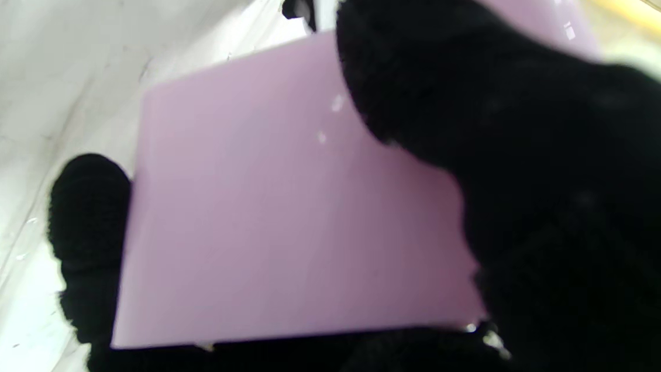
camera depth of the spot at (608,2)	0.855 metres.
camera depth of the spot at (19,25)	0.133 metres.
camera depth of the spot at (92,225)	0.090 metres.
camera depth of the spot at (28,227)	0.200 metres.
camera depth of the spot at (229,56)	0.265 metres.
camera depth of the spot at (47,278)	0.242 metres.
